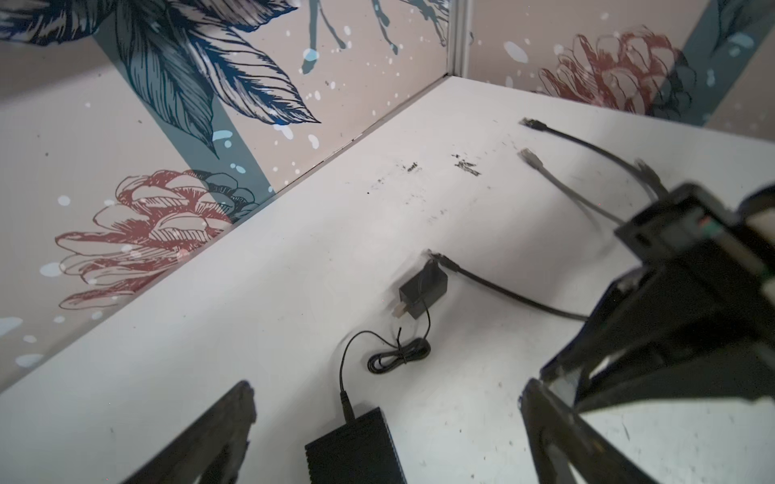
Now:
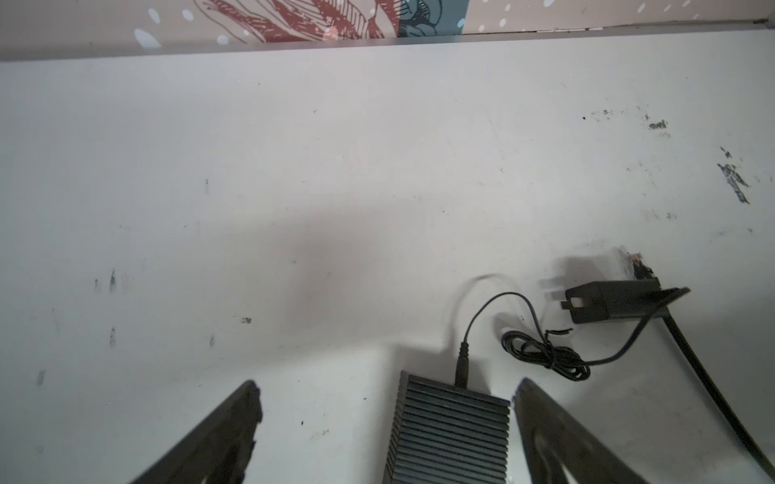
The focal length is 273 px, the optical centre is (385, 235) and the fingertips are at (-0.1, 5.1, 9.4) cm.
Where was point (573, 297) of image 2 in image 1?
[401, 306]
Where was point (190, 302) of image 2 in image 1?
out of view
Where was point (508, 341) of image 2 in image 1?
[372, 367]
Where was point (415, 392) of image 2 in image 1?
[317, 453]
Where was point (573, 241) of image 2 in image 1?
[393, 269]
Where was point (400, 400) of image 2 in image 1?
[310, 468]
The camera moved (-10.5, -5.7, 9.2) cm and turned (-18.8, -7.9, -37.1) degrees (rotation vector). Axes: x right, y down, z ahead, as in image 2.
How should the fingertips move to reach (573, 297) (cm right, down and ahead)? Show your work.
In image 1: (401, 306)
Lens distortion: small
Corrected for the turn = (401, 306) rotated by (18.8, 7.9, 37.1) degrees = (418, 228)
Shift in x = 418 - 573 = -155 px
Pixels from centre = 418 - 385 = 33 px
Depth = (focal length * move right - pixels from centre * move ahead) / shift = (273 * (-10.5) - 33 * 9.2) / (-155) = (-2866.5 - 303.6) / (-155) = -3170.1 / (-155) = 20.5 cm
Right of the camera ≈ 14.2 cm
Down from the camera ≈ 4.4 cm
Offset = (right, down, depth) - fingertips = (14.2, 4.4, 20.5) - (-0.1, 5.1, 9.4) = (14.3, -0.7, 11.1) cm
Between the fingers? no
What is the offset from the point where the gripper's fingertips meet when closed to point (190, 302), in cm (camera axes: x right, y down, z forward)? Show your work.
In image 1: out of view, so can't triangulate
Depth ≈ 19.3 cm
Right of the camera ≈ -13.8 cm
Down from the camera ≈ 4.4 cm
Offset = (right, down, depth) - fingertips = (-13.8, 4.4, 19.3) - (-0.1, 5.1, 9.4) = (-13.7, -0.7, 9.9) cm
Between the fingers? no
